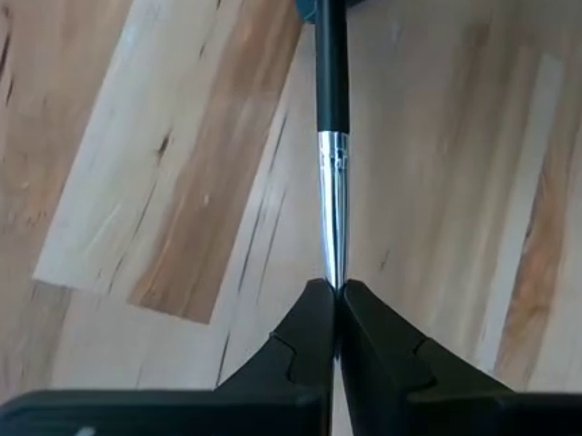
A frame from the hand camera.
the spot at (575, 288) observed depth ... 141 mm
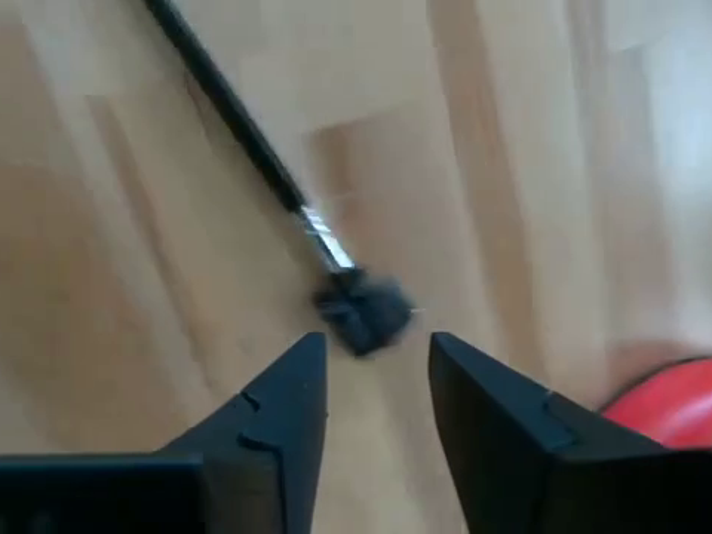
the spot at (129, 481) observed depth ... 34 mm
